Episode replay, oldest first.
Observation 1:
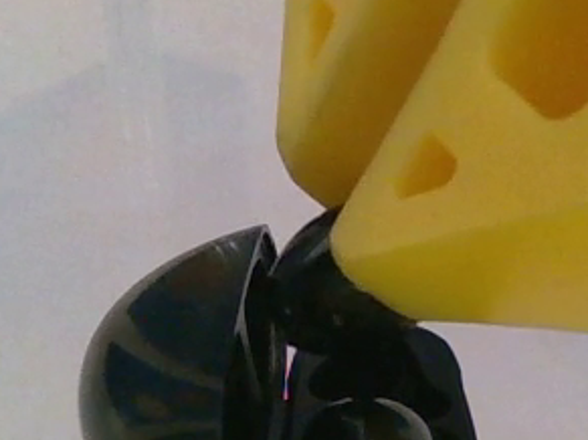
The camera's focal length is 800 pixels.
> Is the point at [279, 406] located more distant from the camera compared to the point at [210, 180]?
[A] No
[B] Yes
A
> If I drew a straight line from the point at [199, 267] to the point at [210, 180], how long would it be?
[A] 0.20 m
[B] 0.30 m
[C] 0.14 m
B
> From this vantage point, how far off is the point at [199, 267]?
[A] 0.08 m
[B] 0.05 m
A
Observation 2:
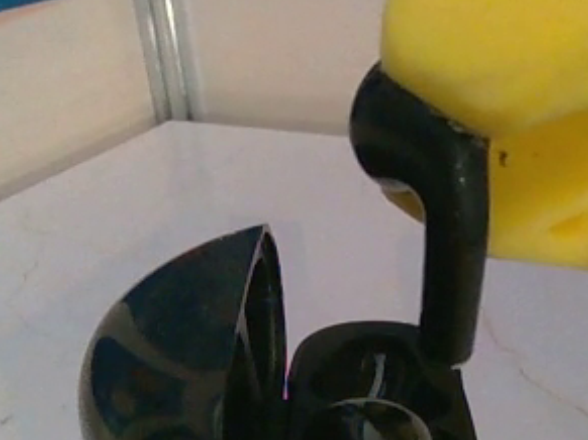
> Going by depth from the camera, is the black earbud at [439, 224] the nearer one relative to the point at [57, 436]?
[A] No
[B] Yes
B
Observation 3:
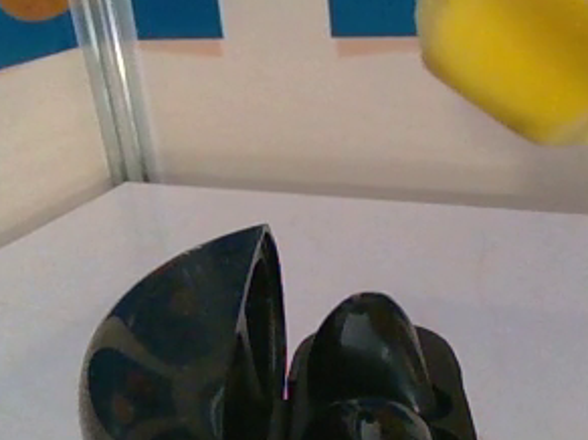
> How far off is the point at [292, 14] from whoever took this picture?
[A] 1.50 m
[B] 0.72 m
B
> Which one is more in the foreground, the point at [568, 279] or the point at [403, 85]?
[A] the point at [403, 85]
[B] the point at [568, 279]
B
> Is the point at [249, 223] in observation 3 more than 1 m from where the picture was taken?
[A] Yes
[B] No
B
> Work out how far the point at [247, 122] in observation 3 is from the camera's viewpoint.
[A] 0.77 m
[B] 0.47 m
A
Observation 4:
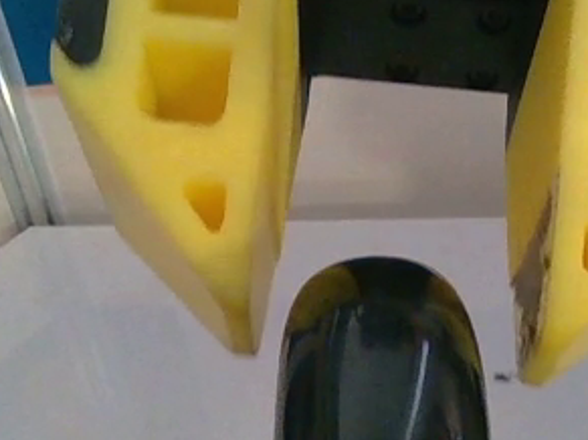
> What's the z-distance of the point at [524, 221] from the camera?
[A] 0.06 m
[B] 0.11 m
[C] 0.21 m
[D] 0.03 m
B
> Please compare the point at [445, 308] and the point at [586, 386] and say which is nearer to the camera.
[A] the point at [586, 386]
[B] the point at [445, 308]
B
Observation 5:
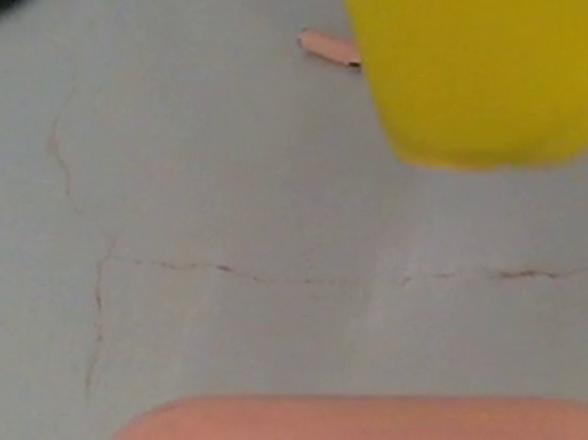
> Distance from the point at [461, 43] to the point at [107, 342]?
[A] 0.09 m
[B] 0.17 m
B
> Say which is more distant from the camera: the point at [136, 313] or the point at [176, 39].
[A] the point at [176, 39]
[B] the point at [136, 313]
A
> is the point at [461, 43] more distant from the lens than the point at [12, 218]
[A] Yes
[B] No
B
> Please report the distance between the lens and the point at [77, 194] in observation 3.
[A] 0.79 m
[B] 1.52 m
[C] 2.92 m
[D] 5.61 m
A
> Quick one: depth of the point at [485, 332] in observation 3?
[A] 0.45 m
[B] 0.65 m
A
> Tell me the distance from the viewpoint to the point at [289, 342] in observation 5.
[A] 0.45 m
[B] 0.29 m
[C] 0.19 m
C
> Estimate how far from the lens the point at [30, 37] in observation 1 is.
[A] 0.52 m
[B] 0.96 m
A
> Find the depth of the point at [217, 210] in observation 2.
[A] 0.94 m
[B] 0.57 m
B
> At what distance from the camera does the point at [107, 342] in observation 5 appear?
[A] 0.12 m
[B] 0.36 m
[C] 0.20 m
C
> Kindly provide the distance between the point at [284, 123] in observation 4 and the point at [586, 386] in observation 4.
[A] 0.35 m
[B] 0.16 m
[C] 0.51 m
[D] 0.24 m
A
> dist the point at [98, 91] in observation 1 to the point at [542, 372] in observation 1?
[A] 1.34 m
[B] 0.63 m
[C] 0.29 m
C
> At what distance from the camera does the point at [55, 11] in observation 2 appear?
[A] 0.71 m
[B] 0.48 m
A
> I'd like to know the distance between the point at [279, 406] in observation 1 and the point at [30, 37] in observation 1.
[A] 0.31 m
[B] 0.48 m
B
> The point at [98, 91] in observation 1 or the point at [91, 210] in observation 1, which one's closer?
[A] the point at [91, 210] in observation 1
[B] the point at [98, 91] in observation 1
A
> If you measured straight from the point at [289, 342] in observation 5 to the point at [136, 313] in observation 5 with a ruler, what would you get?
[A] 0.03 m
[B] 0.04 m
B
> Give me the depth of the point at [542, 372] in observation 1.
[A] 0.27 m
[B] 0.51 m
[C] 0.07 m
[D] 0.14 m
A
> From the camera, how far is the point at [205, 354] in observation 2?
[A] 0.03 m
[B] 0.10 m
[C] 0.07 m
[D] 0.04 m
C
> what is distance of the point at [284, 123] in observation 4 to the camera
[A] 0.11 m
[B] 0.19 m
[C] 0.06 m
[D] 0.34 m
A
